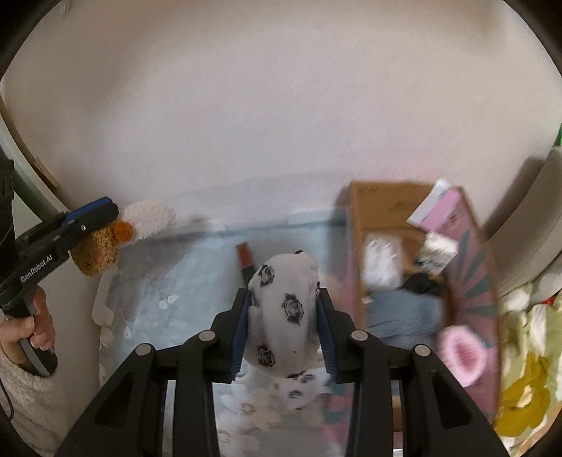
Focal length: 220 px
Measured from the camera, the surface at <150, 208> is 0.161 meters away.
By my estimate, the surface at <178, 323> is 0.311 meters from the camera.
The surface at <150, 208> and the surface at <331, 286> are 0.257 meters apart.
The z-distance from the camera to the surface at <237, 232> is 0.388 meters.
A string stretched from the surface at <237, 232> to the surface at <178, 323> would measure 0.194 meters.
The surface at <440, 263> lies at roughly 0.250 meters from the camera.
The estimated depth of the surface at <331, 286> from the camera is 0.309 meters.
